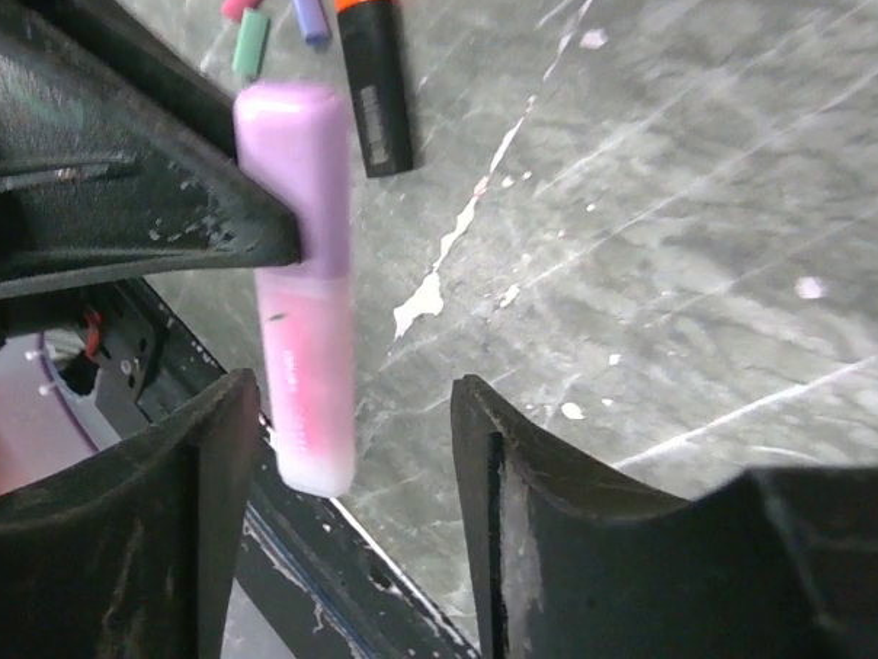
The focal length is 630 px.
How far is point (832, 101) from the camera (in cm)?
18.9
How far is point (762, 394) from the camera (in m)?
0.214
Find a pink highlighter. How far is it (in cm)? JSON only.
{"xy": [290, 117], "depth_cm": 12.4}
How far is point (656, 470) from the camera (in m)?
0.240
